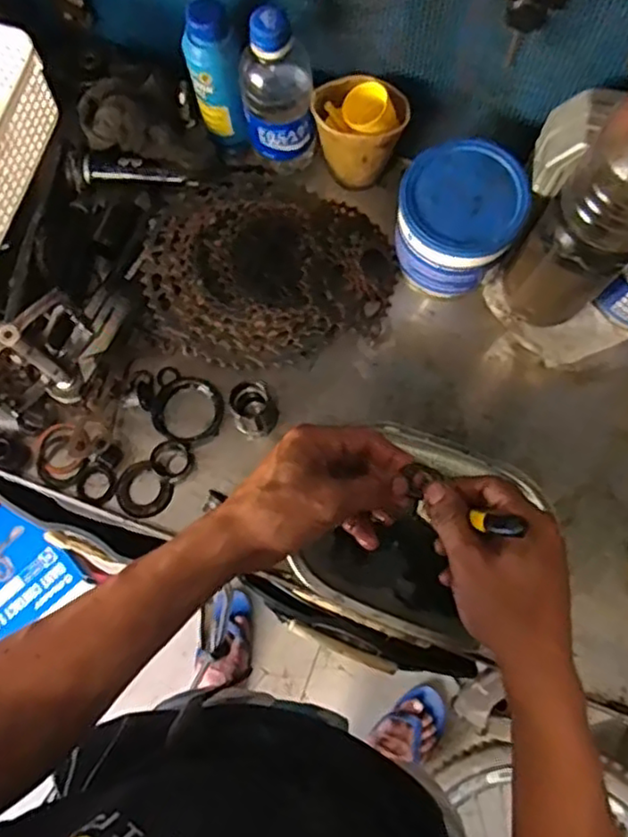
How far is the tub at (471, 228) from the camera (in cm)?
58.6
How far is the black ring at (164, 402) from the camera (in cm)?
59.2
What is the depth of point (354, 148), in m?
0.579
